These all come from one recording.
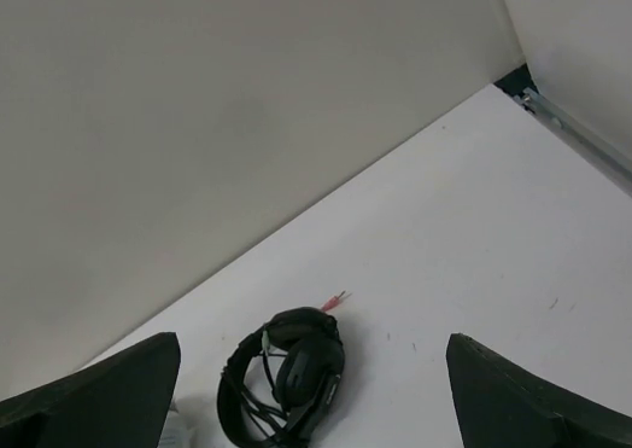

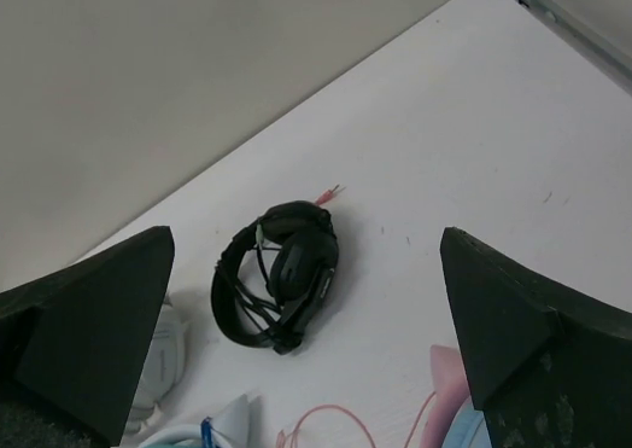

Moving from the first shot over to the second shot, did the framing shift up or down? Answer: down
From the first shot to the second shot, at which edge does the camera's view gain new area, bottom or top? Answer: bottom
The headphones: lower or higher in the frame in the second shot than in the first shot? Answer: higher
